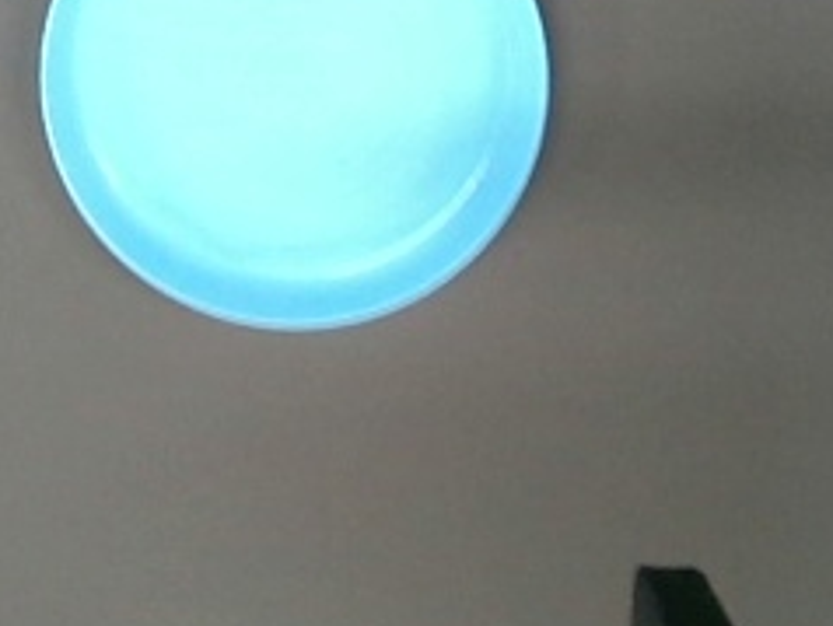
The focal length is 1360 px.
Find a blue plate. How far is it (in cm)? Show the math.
Location: (292, 47)
Opposite edges: (43, 78), (547, 78)
Size in pixels = 547 - 43 = 504 px
Real size ≈ 18.5 cm
Distance = focal length · real size / size in pixels = 1360 · 18.5 / 504 = 49.9 cm
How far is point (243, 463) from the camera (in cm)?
54.9
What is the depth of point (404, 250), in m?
0.521
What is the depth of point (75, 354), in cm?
54.2
